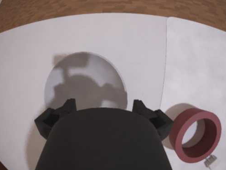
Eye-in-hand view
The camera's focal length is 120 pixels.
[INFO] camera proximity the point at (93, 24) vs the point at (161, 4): point at (93, 24)
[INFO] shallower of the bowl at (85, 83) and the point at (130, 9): bowl at (85, 83)
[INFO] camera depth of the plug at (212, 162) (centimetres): 16.5
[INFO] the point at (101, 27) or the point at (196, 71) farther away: point at (101, 27)
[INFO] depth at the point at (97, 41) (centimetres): 25.3
